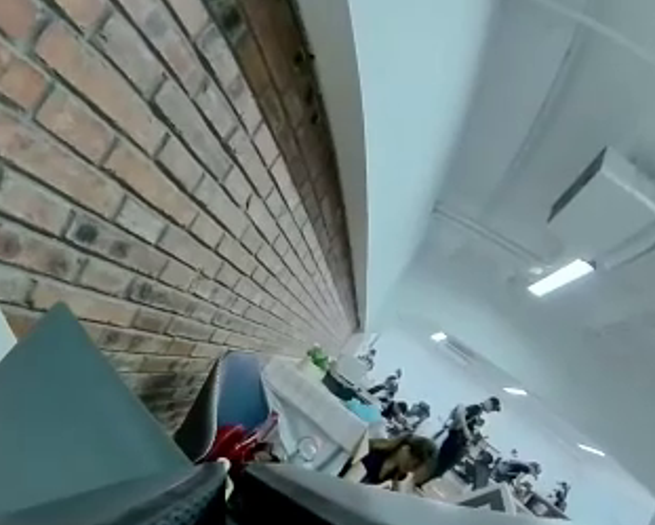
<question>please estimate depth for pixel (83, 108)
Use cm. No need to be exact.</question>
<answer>I'd say 31 centimetres.</answer>
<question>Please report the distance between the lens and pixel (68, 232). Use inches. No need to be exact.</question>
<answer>It's roughly 14 inches from the lens.</answer>
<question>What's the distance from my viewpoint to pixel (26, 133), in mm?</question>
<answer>256 millimetres, roughly.</answer>
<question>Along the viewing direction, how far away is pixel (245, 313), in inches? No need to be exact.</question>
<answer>It's roughly 41 inches from the lens.</answer>
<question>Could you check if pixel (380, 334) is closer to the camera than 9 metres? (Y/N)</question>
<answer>Y</answer>
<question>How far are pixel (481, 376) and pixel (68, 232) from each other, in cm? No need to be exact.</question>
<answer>roughly 608 centimetres</answer>
